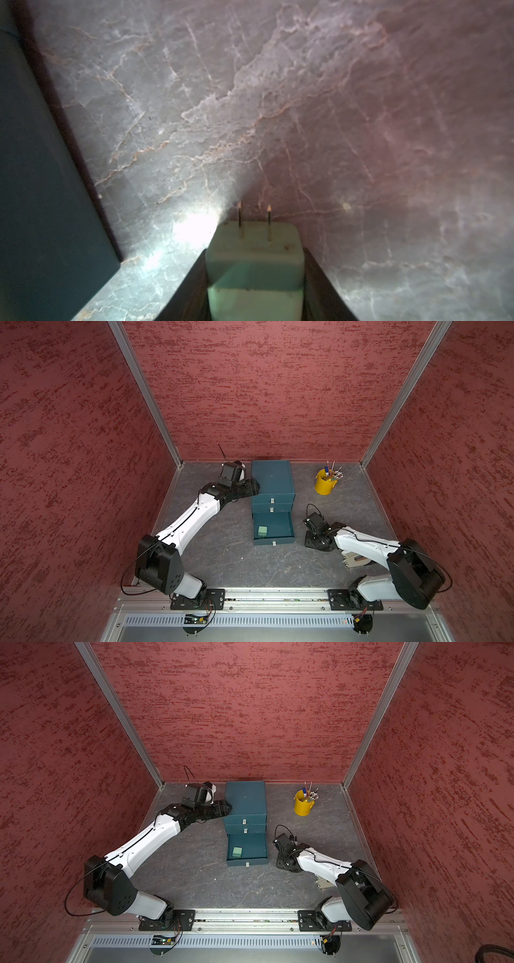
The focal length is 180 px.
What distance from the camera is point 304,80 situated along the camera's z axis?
0.269ft

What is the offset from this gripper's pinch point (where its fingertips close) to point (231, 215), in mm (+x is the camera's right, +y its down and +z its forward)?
(-13, -22, 3)

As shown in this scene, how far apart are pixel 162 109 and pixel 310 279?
100 millimetres

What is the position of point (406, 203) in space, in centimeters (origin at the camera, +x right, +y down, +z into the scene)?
(7.4, 2.1, 8.7)

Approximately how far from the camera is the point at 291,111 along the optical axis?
8.5cm

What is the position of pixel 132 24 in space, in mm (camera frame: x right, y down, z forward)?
(-58, -60, 87)

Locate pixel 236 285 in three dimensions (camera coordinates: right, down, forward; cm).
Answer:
(-0.7, 4.8, 7.3)

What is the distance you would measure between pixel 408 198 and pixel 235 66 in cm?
10.1

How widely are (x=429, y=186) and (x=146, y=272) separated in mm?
161

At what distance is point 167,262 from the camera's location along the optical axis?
10.9 centimetres

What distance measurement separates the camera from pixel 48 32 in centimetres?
9.2

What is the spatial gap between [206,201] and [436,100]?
11.5cm

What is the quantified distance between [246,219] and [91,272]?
85 millimetres

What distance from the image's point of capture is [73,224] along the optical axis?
0.300 ft

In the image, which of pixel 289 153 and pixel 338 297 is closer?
pixel 338 297

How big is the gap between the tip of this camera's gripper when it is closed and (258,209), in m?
0.025

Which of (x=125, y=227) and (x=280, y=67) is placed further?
(x=125, y=227)

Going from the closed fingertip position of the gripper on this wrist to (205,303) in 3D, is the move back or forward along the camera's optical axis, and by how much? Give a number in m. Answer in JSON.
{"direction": "back", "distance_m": 0.018}

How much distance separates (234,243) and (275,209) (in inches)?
1.08

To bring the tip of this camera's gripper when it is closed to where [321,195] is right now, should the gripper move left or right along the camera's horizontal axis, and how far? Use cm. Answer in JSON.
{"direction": "right", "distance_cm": 3.3}

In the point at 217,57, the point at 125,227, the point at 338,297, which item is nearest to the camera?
the point at 338,297

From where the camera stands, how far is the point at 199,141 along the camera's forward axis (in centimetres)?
9.3

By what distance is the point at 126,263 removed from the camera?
0.113m

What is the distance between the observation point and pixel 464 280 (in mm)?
90

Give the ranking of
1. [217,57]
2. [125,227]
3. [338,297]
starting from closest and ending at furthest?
[338,297] → [217,57] → [125,227]

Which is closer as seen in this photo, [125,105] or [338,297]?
[338,297]

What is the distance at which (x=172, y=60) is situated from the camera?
3.45 inches
